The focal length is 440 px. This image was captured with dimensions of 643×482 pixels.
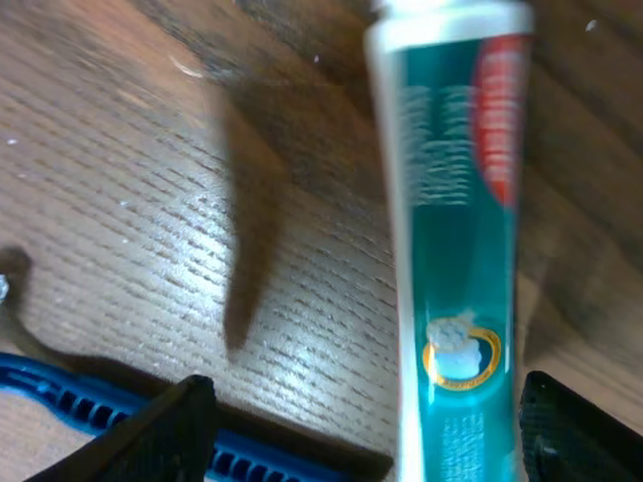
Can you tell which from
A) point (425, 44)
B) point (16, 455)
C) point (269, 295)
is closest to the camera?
point (425, 44)

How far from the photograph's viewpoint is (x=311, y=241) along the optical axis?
9.5cm

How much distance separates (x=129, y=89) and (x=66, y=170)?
0.023 m

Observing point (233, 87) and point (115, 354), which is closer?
point (233, 87)

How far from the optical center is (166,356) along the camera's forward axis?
4.37 inches

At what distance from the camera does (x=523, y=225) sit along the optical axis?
0.088 metres

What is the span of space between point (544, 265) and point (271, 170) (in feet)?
0.202

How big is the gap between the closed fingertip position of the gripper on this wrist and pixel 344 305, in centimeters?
2.0

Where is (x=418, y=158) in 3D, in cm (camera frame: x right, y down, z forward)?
(1.7, -1.4, 7.3)

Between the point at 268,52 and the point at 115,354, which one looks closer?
the point at 268,52

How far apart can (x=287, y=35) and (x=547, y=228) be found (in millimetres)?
64

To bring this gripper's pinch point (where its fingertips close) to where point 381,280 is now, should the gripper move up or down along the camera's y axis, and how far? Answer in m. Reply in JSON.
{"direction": "up", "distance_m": 0.025}

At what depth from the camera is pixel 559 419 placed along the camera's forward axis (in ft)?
0.246

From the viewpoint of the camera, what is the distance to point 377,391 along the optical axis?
0.356 ft

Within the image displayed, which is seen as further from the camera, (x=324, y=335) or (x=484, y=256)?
(x=324, y=335)

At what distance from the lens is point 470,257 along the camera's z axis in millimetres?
75

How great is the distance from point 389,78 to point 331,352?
64 millimetres

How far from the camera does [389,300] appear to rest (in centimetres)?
9.8

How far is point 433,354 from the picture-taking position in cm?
8.0

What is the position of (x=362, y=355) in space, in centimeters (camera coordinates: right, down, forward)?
(1.0, 2.8, 10.5)

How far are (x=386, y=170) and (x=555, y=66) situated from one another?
0.036m

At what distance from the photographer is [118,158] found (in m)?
0.092

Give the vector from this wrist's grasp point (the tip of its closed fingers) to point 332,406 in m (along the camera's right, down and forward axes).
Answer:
(-0.004, 0.009, 0.017)

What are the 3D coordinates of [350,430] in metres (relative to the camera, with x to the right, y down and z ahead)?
(0.008, 0.050, 0.114)

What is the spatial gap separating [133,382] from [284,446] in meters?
0.043

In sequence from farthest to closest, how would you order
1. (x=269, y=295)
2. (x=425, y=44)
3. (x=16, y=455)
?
1. (x=16, y=455)
2. (x=269, y=295)
3. (x=425, y=44)

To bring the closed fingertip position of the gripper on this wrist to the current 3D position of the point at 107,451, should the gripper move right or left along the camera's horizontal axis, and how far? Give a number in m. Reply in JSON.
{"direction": "left", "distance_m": 0.037}
